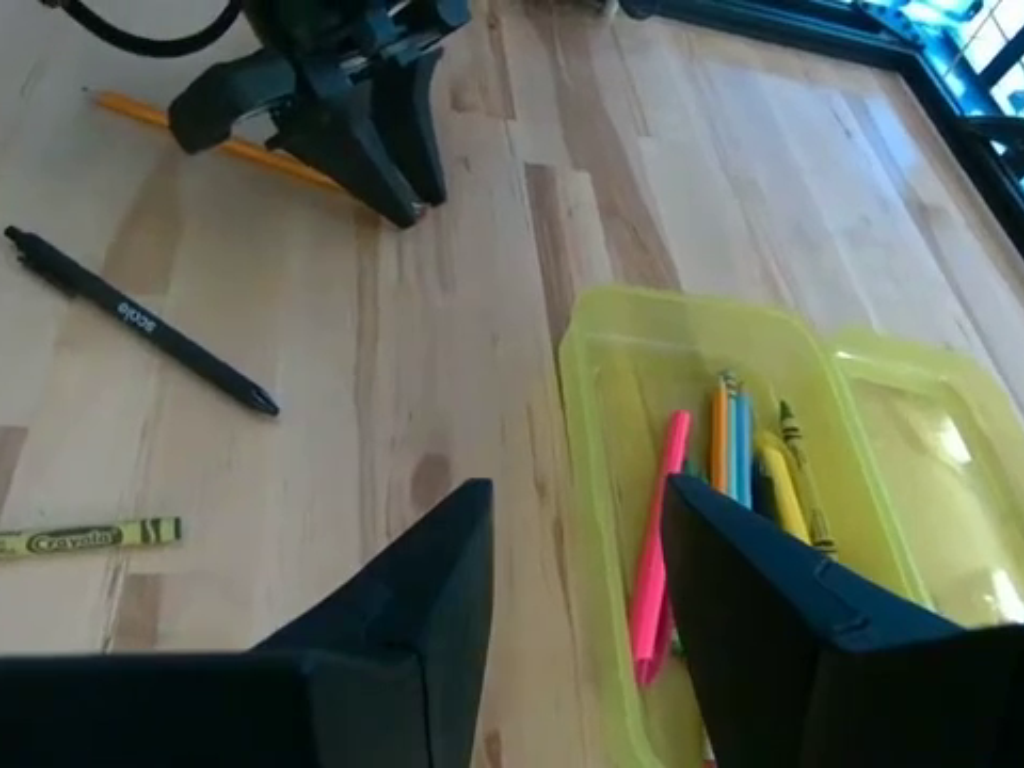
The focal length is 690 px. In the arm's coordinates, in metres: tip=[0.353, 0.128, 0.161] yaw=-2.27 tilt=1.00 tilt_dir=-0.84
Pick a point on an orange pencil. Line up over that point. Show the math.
Orange pencil: pixel (116, 103)
Where the gripper would land: (436, 718)
Error right in the picture: about -0.192 m
Error up in the picture: about 0.284 m
Picture right, in the arm's axes = (cos(yaw), sin(yaw)) = (cos(-2.27), sin(-2.27)) = (-0.644, -0.765)
Picture up, in the arm's axes = (-sin(yaw), cos(yaw)) = (0.765, -0.644)
Move = error right * picture right + error up * picture up = -0.192 * (-0.644, -0.765) + 0.284 * (0.765, -0.644) = (0.341, -0.036) m
Goal = tip + move = (0.353, 0.128) + (0.341, -0.036) = (0.694, 0.092) m
Length of the move = sqrt(0.341^2 + (-0.036)^2) = 0.343 m
Lined up to begin with (within 0.02 m)? 0.343 >= 0.02, so no
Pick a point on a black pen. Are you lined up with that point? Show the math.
Black pen: pixel (43, 259)
Where the gripper would land: (436, 718)
Error right in the picture: about -0.185 m
Error up in the picture: about 0.170 m
Picture right, in the arm's axes = (cos(yaw), sin(yaw)) = (cos(-2.27), sin(-2.27)) = (-0.644, -0.765)
Picture up, in the arm's axes = (-sin(yaw), cos(yaw)) = (0.765, -0.644)
Move = error right * picture right + error up * picture up = -0.185 * (-0.644, -0.765) + 0.170 * (0.765, -0.644) = (0.249, 0.032) m
Goal = tip + move = (0.353, 0.128) + (0.249, 0.032) = (0.602, 0.160) m
Length of the move = sqrt(0.249^2 + 0.032^2) = 0.251 m
Lined up (within 0.02 m)? 0.251 >= 0.02, so no
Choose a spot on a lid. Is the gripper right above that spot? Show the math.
Lid: pixel (969, 487)
Where the gripper would land: (436, 718)
Error right in the picture: about 0.294 m
Error up in the picture: about 0.132 m
Picture right, in the arm's axes = (cos(yaw), sin(yaw)) = (cos(-2.27), sin(-2.27)) = (-0.644, -0.765)
Picture up, in the arm's axes = (-sin(yaw), cos(yaw)) = (0.765, -0.644)
Move = error right * picture right + error up * picture up = 0.294 * (-0.644, -0.765) + 0.132 * (0.765, -0.644) = (-0.088, -0.310) m
Goal = tip + move = (0.353, 0.128) + (-0.088, -0.310) = (0.265, -0.182) m
Length of the move = sqrt((-0.088)^2 + (-0.310)^2) = 0.322 m
Lined up (within 0.02 m)? 0.322 >= 0.02, so no
